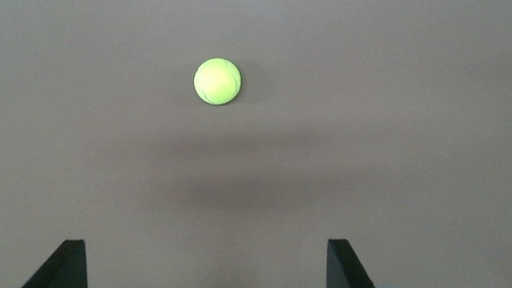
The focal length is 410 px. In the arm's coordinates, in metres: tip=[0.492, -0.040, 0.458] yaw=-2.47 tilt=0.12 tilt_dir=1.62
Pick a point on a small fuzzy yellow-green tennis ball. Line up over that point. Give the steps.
Small fuzzy yellow-green tennis ball: pixel (217, 77)
Where the gripper would land: (249, 77)
Gap right in the picture ≈ -0.043 m
Gap up in the picture ≈ 0.006 m
Picture right, in the arm's axes = (cos(yaw), sin(yaw)) = (cos(-2.47), sin(-2.47)) = (-0.783, -0.622)
Picture up, in the arm's axes = (-sin(yaw), cos(yaw)) = (0.622, -0.783)
Move = gap right × picture right + gap up × picture up = -0.043 × (-0.783, -0.622) + 0.006 × (0.622, -0.783) = (0.037, 0.022) m
New position = tip + move = (0.492, -0.040) + (0.037, 0.022) = (0.529, -0.018) m
Distance to move = √(0.037² + 0.022²) = 0.043 m
Lined up before the move (within 0.02 m)? 0.043 ≥ 0.02, so no
